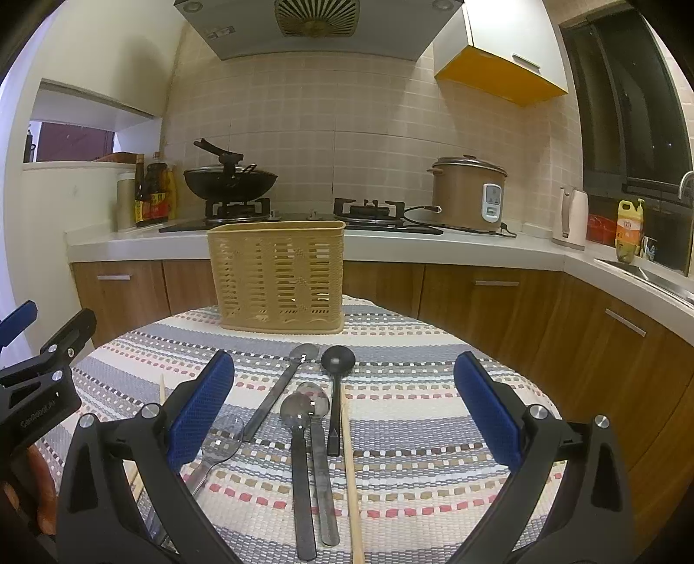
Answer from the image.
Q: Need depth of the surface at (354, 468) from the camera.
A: Close to 167 millimetres.
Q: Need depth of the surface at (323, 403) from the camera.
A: Close to 236 millimetres.
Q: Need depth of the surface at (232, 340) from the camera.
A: Close to 336 millimetres.
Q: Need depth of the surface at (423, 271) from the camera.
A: Close to 558 millimetres.
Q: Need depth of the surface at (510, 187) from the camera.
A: Close to 1063 millimetres.
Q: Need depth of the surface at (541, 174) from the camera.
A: Close to 929 millimetres.
